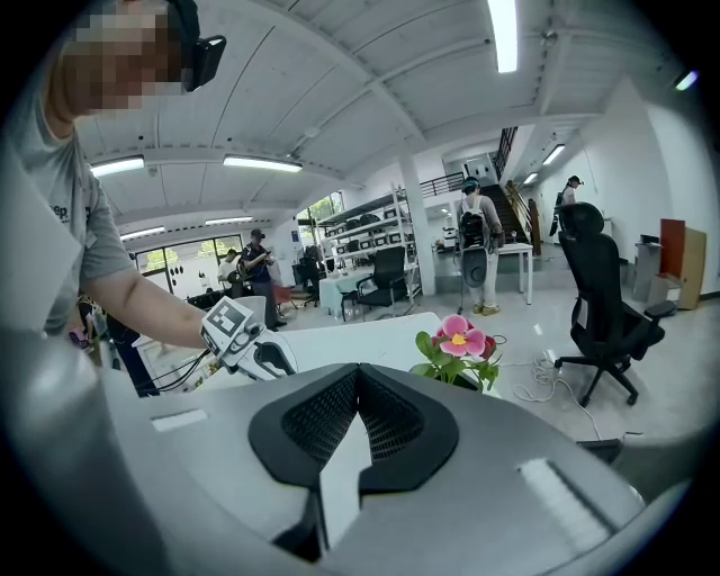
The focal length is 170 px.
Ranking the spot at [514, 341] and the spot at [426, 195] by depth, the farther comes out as the spot at [426, 195].
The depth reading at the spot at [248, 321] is 0.26 m.
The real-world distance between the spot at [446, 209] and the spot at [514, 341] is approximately 8.30 m.
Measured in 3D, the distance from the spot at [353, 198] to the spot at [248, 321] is 8.35 m.
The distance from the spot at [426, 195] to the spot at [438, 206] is 0.86 m.
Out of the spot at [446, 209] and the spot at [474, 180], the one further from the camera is the spot at [446, 209].
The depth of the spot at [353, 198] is 7.63 m.
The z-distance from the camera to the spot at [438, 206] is 7.86 m.
